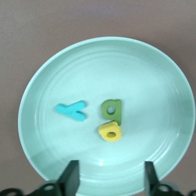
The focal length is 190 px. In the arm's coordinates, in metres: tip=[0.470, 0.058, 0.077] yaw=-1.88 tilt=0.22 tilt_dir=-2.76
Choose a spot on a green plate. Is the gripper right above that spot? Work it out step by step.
Green plate: pixel (154, 81)
Where the gripper would land: (107, 133)
Error right in the picture ≈ 0.057 m
Error up in the picture ≈ 0.062 m
Picture right, in the arm's axes = (cos(yaw), sin(yaw)) = (cos(-1.88), sin(-1.88)) = (-0.304, -0.953)
Picture up, in the arm's axes = (-sin(yaw), cos(yaw)) = (0.953, -0.304)
Move = error right · picture right + error up · picture up = 0.057 · (-0.304, -0.953) + 0.062 · (0.953, -0.304) = (0.042, -0.073) m
New position = tip + move = (0.470, 0.058) + (0.042, -0.073) = (0.512, -0.015) m
Distance to move = √(0.042² + (-0.073)²) = 0.084 m
Lined up (within 0.02 m)? 0.084 ≥ 0.02, so no
